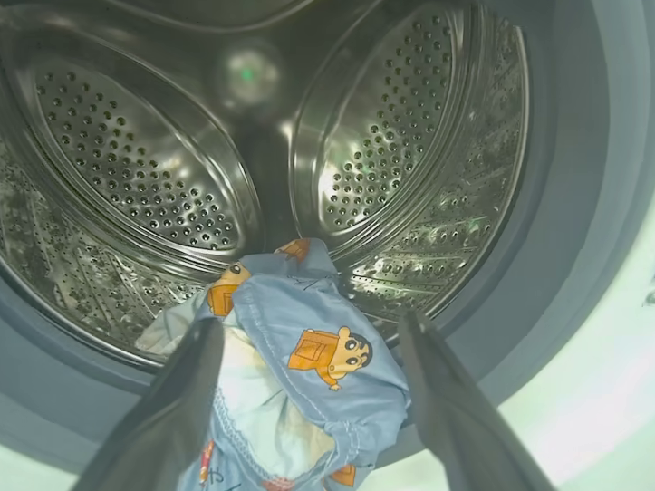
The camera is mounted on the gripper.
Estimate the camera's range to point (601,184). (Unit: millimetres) It's 184 millimetres away.
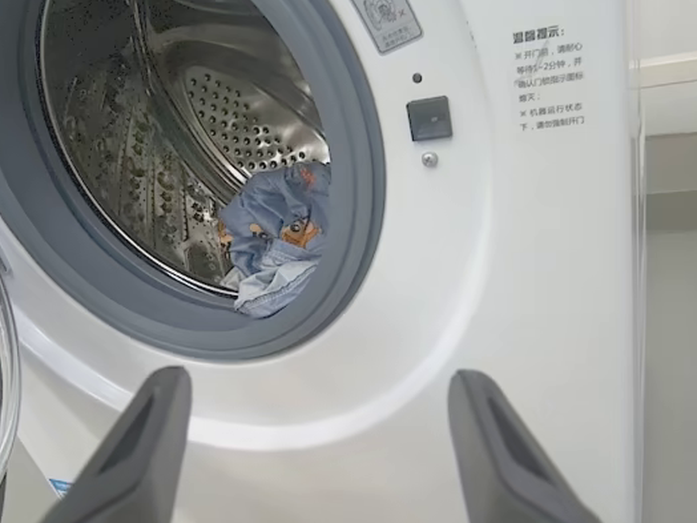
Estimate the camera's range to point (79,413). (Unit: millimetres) It's 593 millimetres away.
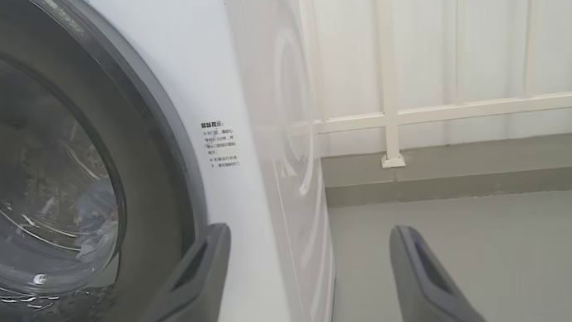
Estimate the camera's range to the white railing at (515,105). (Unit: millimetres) It's 1252 millimetres away.
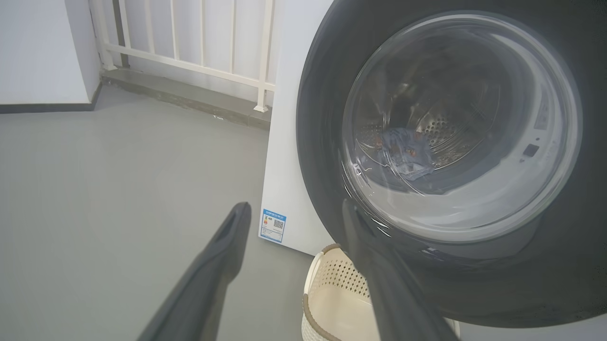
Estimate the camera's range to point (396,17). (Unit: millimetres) It's 350 millimetres away.
